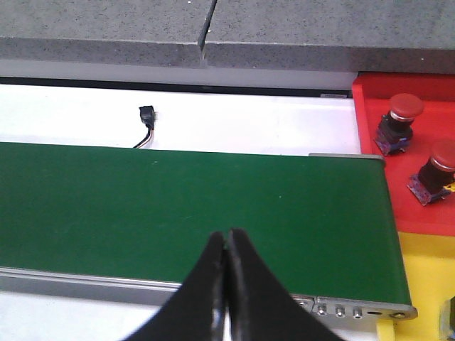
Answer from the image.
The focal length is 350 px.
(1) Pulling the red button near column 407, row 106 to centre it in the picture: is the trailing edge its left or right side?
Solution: right
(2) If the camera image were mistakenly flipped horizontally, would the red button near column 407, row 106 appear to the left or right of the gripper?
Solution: left
